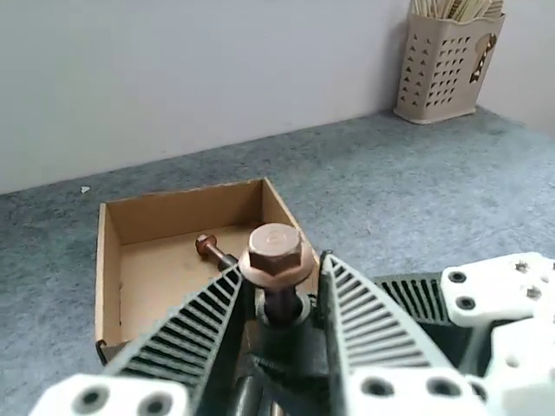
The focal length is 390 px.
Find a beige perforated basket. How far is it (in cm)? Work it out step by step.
Position in the image: (443, 65)
Endpoints: (440, 120), (456, 22)
Size in pixels = sqrt((456 - 440)^2 + (120 - 22)^2) = 99 px
Physical size: about 15.2 cm
Distance = focal length * physical size / size in pixels = 390 * 15.2 / 99 = 59.9 cm
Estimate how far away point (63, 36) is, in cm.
39.1
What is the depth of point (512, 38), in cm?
74.3
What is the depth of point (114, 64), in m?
0.428
